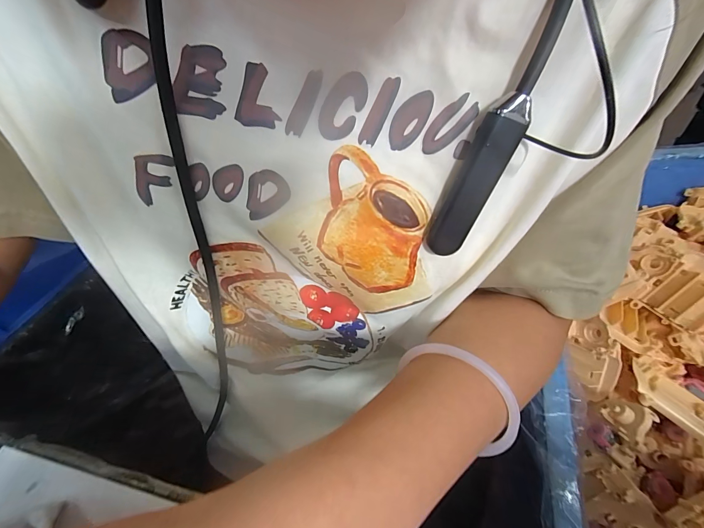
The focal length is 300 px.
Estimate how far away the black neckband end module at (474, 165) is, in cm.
13.5
